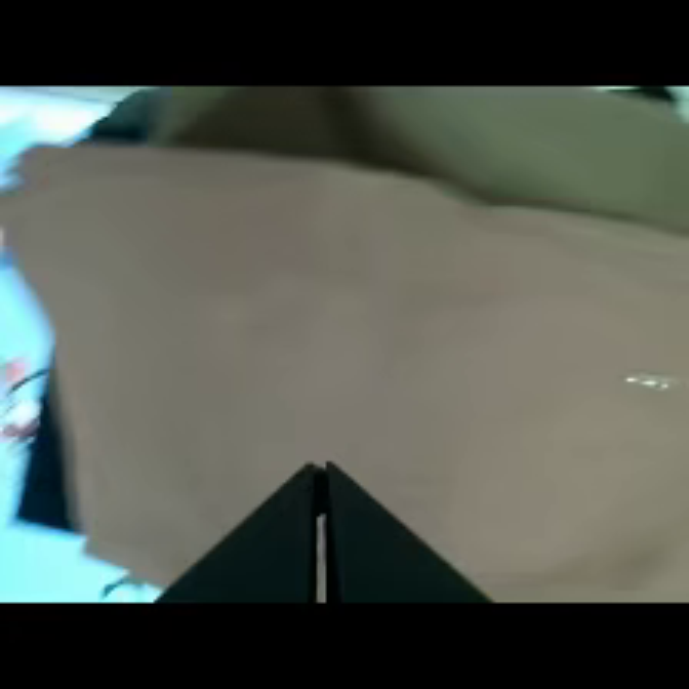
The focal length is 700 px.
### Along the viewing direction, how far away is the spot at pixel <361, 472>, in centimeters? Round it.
40 centimeters from the camera.

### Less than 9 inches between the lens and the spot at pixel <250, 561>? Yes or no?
Yes

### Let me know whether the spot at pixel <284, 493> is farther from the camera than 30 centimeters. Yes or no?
No

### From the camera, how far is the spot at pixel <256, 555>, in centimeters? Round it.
About 12 centimeters.

